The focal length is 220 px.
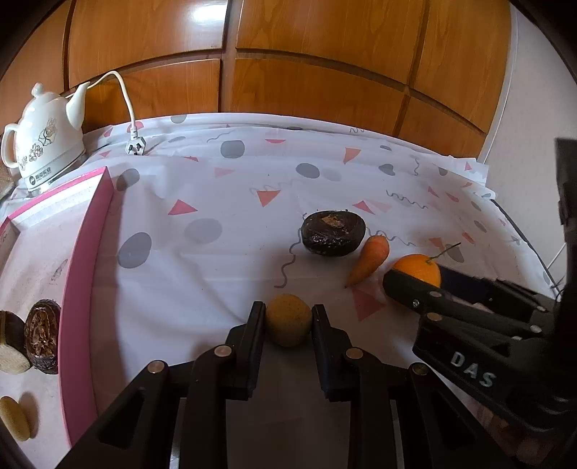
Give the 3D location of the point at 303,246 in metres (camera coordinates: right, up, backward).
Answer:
(0.013, 0.004, -0.165)

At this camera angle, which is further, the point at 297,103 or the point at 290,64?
the point at 297,103

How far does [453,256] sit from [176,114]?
0.492 m

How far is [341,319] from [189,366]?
0.290 feet

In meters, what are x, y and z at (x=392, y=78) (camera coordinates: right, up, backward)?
(0.222, 0.362, -0.317)

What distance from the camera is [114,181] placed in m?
0.182

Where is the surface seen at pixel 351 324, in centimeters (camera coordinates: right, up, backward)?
(3.9, -4.3, -12.3)

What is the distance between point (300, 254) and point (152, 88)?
419mm

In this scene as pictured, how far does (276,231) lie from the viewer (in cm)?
17.3

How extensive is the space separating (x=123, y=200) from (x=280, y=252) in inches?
6.36

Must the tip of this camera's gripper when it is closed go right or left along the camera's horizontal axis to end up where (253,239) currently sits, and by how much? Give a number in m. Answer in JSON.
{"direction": "left", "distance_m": 0.024}

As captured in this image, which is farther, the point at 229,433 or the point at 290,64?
the point at 290,64

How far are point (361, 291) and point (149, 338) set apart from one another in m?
0.133

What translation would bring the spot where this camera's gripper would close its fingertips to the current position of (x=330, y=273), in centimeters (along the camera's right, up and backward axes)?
(3.1, 1.9, -1.8)

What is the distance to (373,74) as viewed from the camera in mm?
316

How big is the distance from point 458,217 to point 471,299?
0.218m

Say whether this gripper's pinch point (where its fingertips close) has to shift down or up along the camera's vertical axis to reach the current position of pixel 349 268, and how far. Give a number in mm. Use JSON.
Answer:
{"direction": "up", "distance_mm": 22}

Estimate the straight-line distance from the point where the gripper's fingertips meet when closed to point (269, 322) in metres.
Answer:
0.028

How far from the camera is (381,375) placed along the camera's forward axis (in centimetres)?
6.2

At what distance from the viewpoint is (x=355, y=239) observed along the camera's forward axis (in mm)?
148

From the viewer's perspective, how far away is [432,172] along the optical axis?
0.311 meters

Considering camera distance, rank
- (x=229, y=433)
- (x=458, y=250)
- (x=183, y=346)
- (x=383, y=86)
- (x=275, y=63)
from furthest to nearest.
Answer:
(x=383, y=86) → (x=275, y=63) → (x=458, y=250) → (x=183, y=346) → (x=229, y=433)

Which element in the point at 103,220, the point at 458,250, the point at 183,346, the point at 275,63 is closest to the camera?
the point at 183,346

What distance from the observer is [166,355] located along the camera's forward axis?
9.0 centimetres

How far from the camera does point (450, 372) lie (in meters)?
0.055

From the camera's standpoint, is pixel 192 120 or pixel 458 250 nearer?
pixel 458 250

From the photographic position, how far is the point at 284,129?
1.122 ft
